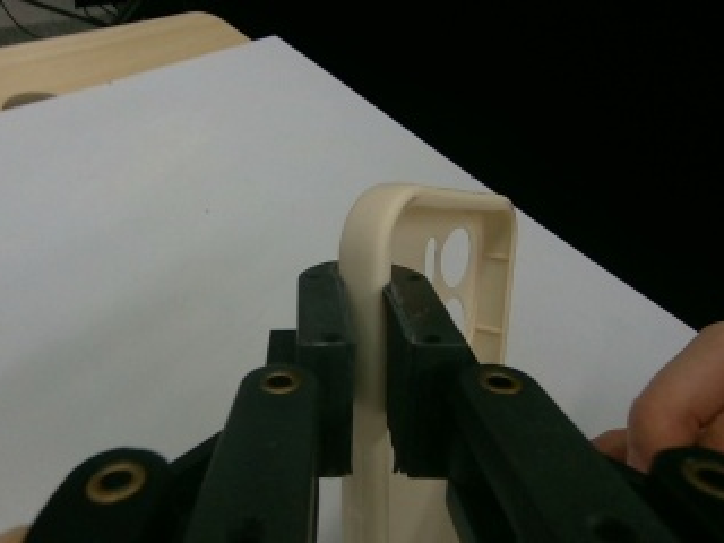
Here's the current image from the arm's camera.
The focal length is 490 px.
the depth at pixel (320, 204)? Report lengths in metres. 0.360 m
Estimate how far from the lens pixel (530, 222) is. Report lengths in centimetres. 43.5 cm
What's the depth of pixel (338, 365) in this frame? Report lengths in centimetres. 7.8 cm
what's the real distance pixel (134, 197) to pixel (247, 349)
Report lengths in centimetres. 12.7 cm
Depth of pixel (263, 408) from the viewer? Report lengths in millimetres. 64 mm
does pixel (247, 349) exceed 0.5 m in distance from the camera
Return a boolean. false
